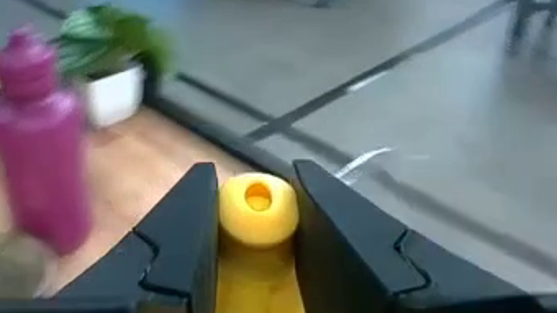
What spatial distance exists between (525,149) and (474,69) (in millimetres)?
679

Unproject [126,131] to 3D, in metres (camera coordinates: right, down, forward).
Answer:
(-0.180, -0.029, 0.617)

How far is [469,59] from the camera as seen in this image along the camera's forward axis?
284.7cm

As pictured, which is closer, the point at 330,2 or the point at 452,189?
the point at 452,189

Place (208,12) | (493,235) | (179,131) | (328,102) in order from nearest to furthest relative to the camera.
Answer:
(179,131) → (493,235) → (328,102) → (208,12)

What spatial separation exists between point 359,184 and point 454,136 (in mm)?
541

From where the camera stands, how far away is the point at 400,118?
2.330 meters

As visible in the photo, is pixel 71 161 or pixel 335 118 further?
pixel 335 118

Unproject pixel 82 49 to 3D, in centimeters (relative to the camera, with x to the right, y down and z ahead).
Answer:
(-20.8, -11.3, 54.0)

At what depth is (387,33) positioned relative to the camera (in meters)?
3.075

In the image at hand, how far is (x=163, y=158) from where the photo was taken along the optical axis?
0.579 meters

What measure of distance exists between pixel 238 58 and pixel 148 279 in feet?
8.980

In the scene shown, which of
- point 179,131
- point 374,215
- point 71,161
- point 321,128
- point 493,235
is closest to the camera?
point 374,215

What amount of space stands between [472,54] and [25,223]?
2.806m

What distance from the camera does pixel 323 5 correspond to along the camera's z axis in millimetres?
3413

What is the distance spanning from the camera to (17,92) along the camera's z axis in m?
0.371

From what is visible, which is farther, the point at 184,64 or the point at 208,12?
the point at 208,12

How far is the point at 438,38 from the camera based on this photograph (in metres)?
3.061

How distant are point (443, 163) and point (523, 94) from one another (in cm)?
74.9

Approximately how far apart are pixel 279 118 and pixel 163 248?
2207 millimetres

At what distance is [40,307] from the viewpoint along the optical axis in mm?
35

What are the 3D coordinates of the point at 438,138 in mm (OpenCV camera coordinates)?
(631, -79, 2229)

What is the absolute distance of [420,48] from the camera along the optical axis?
2.949 meters
